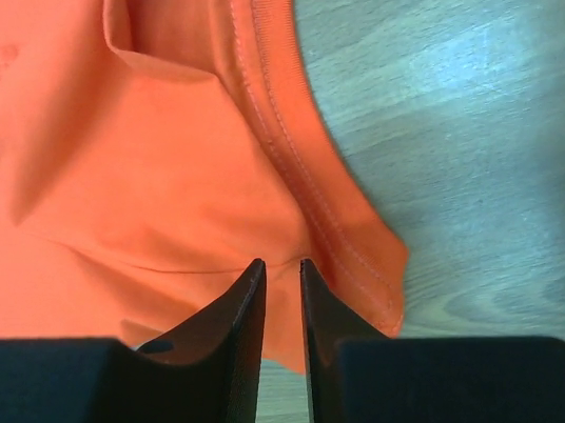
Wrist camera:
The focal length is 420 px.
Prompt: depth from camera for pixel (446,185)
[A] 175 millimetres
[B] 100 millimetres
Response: [A]

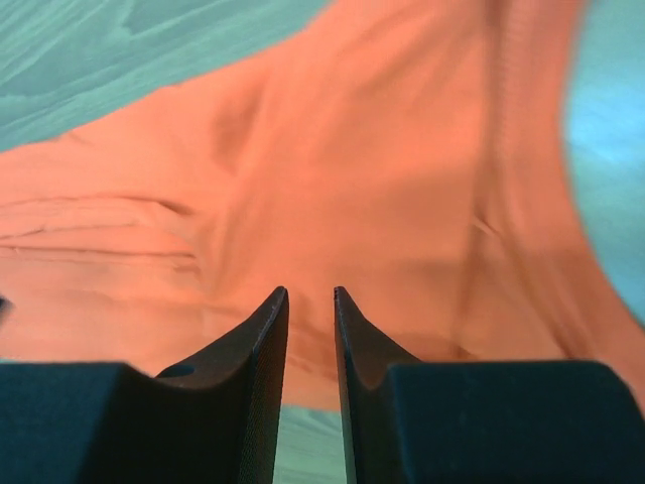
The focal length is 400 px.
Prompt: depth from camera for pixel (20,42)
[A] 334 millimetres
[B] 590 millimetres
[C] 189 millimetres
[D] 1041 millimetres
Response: [A]

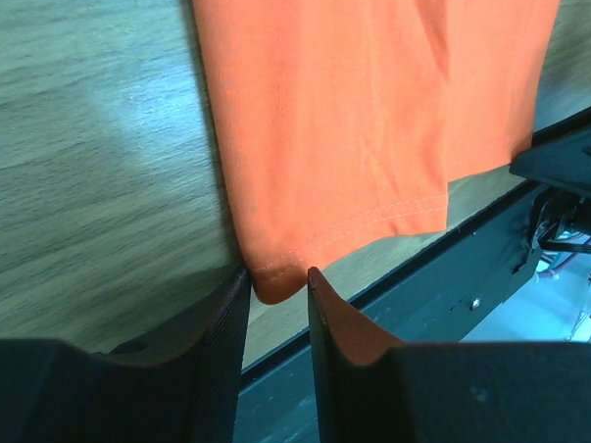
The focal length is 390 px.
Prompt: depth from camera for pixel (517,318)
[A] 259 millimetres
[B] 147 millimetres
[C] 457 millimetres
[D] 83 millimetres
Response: [C]

